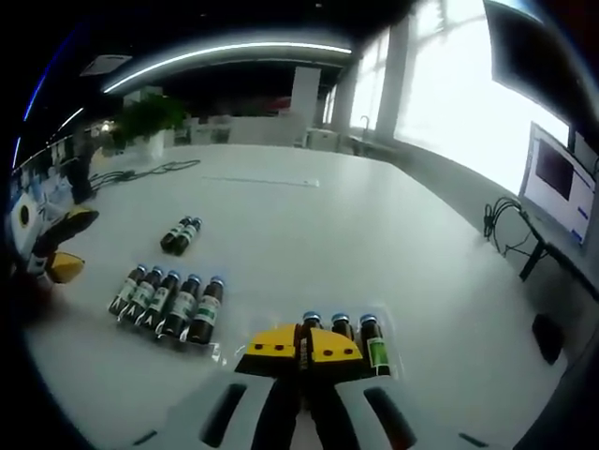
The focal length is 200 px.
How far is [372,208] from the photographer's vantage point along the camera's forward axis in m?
0.41

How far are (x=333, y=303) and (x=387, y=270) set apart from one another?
3.70 inches

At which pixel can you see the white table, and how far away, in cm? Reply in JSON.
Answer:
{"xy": [309, 225], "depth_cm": 31.1}

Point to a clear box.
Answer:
(393, 361)

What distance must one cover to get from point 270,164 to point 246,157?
0.13m

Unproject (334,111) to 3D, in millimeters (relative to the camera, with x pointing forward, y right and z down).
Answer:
(4289, 622, -2990)

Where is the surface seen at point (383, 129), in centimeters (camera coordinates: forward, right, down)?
(194.8, 84.1, -115.3)

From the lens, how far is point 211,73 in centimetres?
301.8

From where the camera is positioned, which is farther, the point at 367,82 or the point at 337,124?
the point at 337,124

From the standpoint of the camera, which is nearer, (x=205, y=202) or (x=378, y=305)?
(x=378, y=305)

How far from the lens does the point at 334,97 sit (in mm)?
4262

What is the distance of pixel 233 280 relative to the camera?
0.19 m

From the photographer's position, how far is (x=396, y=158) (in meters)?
1.53

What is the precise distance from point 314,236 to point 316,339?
0.663 ft

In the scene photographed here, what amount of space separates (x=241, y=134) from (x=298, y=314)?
129.2 cm

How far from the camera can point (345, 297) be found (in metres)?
0.19

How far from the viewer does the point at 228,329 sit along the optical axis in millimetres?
143

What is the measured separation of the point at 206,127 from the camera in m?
3.10
